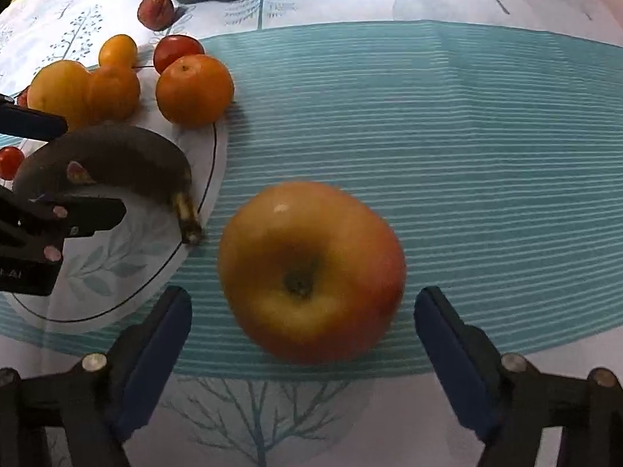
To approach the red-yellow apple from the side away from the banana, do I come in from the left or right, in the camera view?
right
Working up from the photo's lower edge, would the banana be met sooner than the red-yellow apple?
no
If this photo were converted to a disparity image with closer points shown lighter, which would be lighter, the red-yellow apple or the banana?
the red-yellow apple
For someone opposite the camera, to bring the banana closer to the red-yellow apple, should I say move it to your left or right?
left
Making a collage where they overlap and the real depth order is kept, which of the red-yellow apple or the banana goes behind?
the banana
